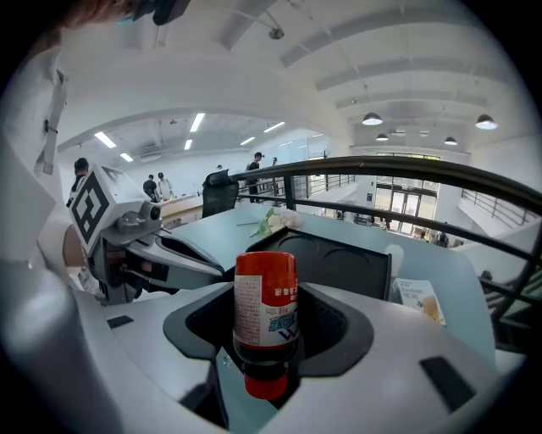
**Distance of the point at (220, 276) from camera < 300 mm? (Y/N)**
Y

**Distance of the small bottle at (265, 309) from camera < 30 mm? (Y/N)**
N

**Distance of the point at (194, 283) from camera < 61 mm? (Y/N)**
N

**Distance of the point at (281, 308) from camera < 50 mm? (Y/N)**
N

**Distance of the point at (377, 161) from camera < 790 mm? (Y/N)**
Y

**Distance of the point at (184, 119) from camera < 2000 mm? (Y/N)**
N

